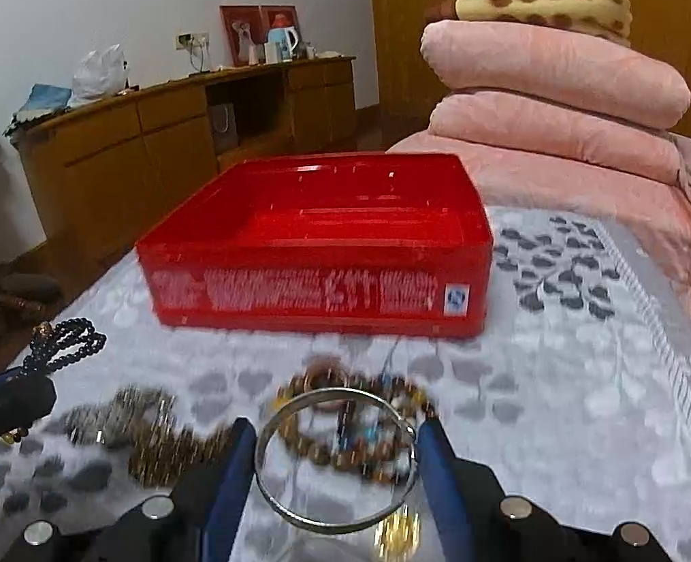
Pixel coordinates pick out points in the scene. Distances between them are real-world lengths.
pixel (345, 147) → pixel (137, 108) length: 1.5 m
range to pixel (137, 108): 1.4 m
d(pixel (113, 210), pixel (586, 121)): 1.6 m
lens-to-pixel (113, 210) distance: 1.5 m
distance from camera to pixel (71, 152): 1.2 m
